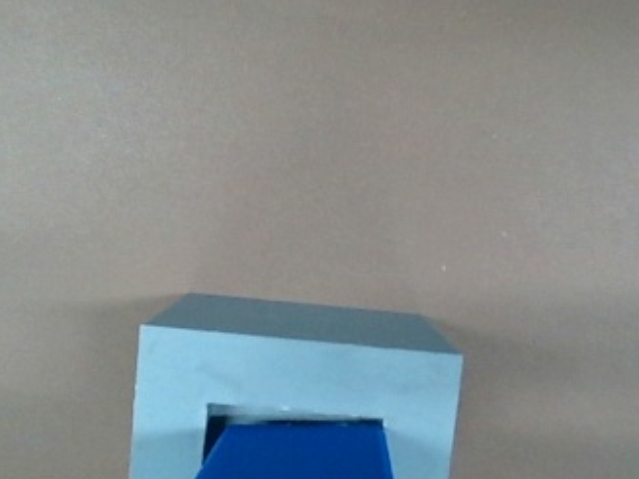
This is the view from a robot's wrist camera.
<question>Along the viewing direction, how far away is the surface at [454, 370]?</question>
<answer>It's 205 millimetres away.</answer>
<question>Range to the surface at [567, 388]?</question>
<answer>290 millimetres from the camera.</answer>
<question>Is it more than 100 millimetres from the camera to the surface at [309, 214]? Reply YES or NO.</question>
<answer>YES</answer>
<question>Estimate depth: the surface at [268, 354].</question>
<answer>The depth is 204 millimetres.</answer>
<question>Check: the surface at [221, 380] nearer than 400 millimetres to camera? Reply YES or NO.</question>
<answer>YES</answer>
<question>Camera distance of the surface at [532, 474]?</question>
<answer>I'd estimate 291 millimetres.</answer>
